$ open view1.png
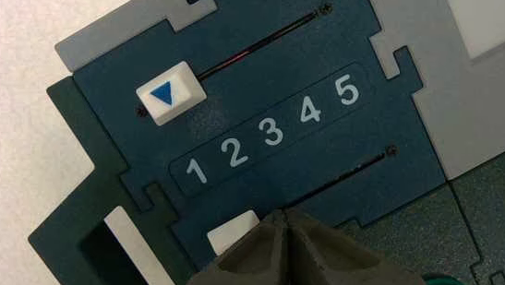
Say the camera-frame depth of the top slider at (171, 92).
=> Maybe 0.122 m.
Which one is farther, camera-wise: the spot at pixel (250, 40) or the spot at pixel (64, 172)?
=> It's the spot at pixel (64, 172).
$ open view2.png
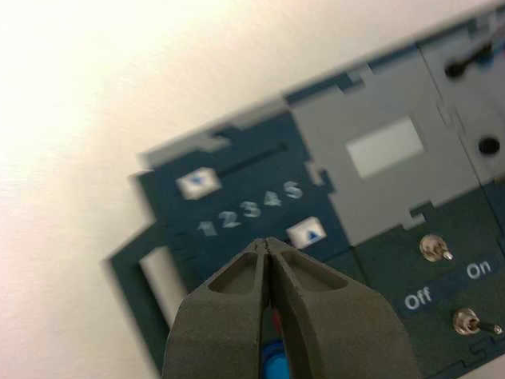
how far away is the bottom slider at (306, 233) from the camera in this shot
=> Looks like 0.220 m.
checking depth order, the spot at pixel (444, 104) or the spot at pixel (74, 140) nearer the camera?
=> That's the spot at pixel (444, 104).
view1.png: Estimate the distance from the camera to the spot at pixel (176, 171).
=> It's about 0.142 m away.
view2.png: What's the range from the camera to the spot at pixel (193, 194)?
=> The camera is 0.213 m from the spot at pixel (193, 194).
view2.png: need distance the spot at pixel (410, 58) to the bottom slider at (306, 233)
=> Approximately 0.136 m.
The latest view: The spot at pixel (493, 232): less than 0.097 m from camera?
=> nope
